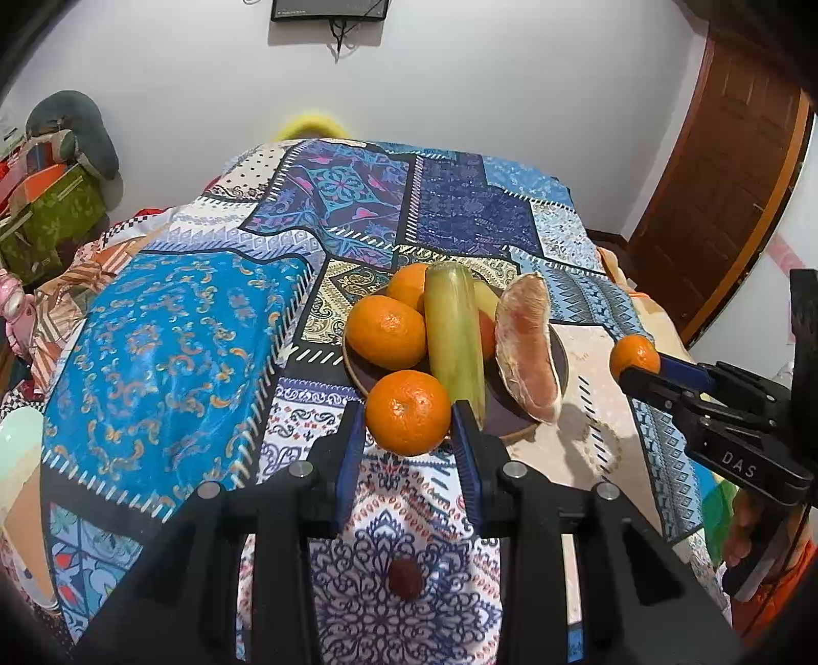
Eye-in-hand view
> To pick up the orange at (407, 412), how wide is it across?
0.032m
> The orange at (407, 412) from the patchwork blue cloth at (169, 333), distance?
0.200m
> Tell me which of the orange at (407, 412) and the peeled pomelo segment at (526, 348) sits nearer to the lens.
the orange
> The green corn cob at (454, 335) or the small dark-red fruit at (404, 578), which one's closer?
the small dark-red fruit
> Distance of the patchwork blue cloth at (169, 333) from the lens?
0.188m
